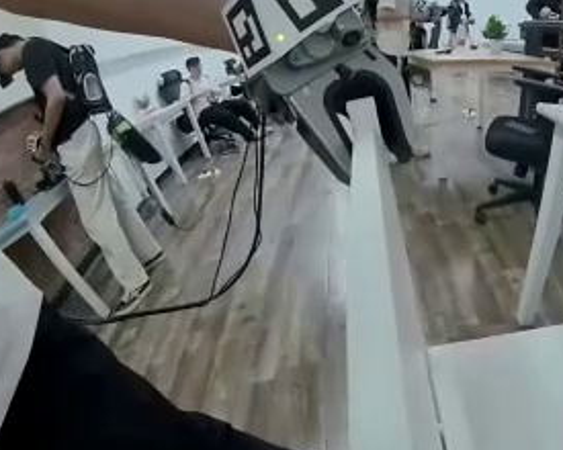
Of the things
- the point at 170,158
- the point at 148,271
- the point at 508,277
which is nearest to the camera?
the point at 508,277

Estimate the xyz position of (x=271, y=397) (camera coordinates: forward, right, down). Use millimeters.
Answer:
(1032, -75, 591)

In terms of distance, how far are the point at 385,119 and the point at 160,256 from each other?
7.311 ft

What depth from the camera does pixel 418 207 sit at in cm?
173.9

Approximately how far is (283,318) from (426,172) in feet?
4.841

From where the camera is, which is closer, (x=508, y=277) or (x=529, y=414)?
(x=529, y=414)

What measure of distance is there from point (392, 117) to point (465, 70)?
5.756ft

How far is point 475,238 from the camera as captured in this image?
1.337 m

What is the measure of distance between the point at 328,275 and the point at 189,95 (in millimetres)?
3539

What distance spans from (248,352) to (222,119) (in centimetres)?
354.4

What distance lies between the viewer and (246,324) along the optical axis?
1.413m

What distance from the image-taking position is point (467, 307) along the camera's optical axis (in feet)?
3.296

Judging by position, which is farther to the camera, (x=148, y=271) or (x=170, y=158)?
(x=170, y=158)

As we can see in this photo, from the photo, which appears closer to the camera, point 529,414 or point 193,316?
point 529,414

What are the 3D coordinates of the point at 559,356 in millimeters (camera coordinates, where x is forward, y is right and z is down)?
(370, 493, 217)

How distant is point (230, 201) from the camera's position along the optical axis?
275.5 centimetres

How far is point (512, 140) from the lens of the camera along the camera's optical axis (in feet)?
3.776

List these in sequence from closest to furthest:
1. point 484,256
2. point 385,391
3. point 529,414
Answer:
point 385,391, point 529,414, point 484,256

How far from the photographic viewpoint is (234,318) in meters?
1.481

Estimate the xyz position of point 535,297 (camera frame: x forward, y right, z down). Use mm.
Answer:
(754, 798, 190)

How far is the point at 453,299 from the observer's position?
3.498ft

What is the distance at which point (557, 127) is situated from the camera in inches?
21.07

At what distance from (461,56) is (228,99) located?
10.694 feet
